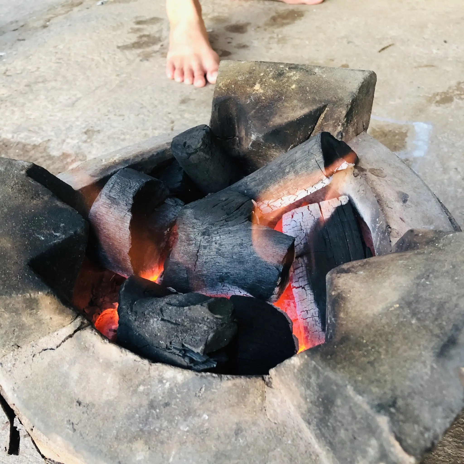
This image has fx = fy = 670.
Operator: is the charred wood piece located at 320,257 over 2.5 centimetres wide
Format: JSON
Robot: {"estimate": true}
